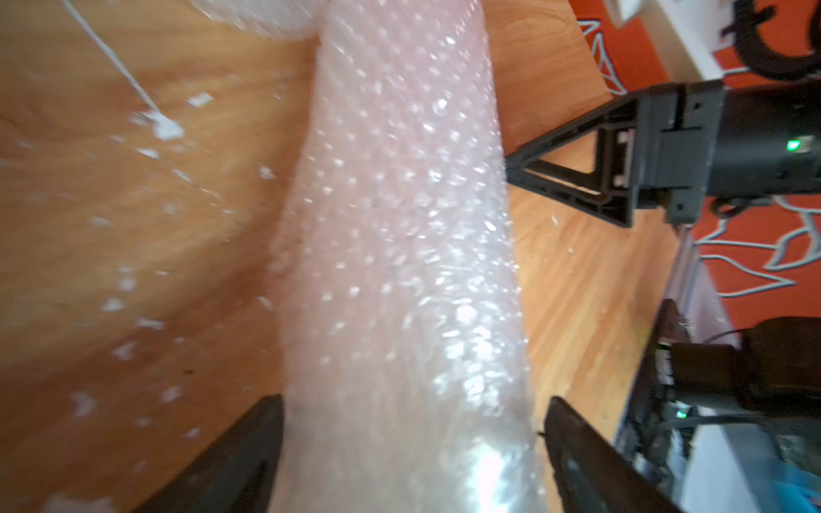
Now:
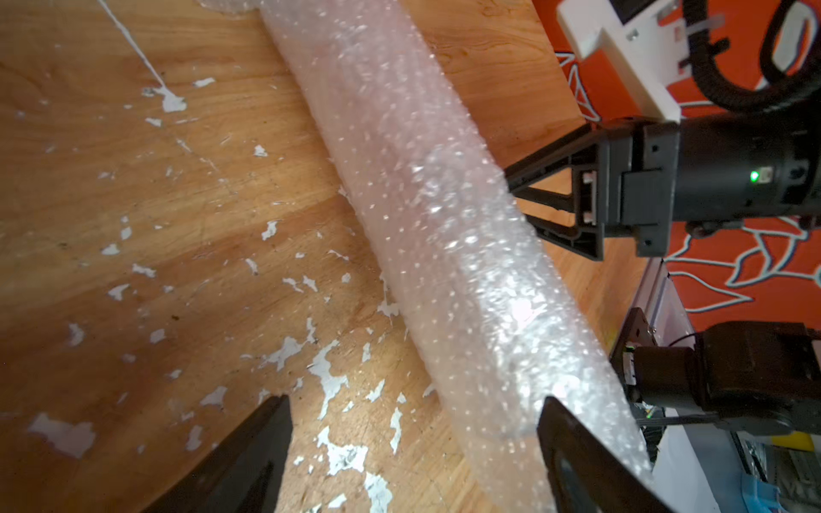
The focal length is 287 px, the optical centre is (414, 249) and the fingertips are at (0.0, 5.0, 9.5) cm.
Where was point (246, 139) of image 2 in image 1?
[250, 160]
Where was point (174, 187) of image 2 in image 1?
[176, 226]
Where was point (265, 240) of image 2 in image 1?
[279, 272]
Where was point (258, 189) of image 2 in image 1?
[268, 216]
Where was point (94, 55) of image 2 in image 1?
[76, 83]
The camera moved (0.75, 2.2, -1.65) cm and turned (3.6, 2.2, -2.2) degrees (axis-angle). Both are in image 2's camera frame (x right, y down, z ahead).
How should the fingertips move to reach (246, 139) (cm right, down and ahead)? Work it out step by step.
Match in image 1: (250, 160)
Lens distortion: small
Corrected for the turn = (250, 160) rotated by (-3.6, -2.2, 2.2) degrees = (241, 171)
Shift in y = 171 − 139 = 32 px
Pixels from centre = 171 − 249 = -78 px
Depth = (focal length × move down − pixels from centre × move ahead) ÷ shift = (287 × 2.2 − (-78) × (-1.65)) ÷ 32 = (631.4 − 128.7) ÷ 32 = 502.7 ÷ 32 = 15.7 cm
Right of the camera ≈ -9.2 cm
Down from the camera ≈ -5.7 cm
From the fingertips = (right, down, depth) − fingertips = (-9.2, -5.7, 15.7) − (0.0, 5.0, 9.5) = (-9.2, -10.7, 6.2) cm
Is that point where the fingertips would close? no
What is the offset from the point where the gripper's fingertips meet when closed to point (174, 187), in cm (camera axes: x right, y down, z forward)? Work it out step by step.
Match in image 1: (176, 226)
Lens distortion: small
Corrected for the turn = (176, 226) rotated by (-3.6, -2.2, 2.2) degrees = (159, 234)
Shift in y = 234 − 187 = 47 px
Pixels from centre = 234 − 249 = -15 px
Depth = (focal length × move down − pixels from centre × move ahead) ÷ shift = (287 × 2.2 − (-15) × (-1.65)) ÷ 47 = (631.4 − 24.75) ÷ 47 = 606.65 ÷ 47 = 12.9 cm
Right of the camera ≈ -10.8 cm
Down from the camera ≈ -2.6 cm
From the fingertips = (right, down, depth) − fingertips = (-10.8, -2.6, 12.9) − (0.0, 5.0, 9.5) = (-10.8, -7.6, 3.4) cm
Is that point where the fingertips would close? no
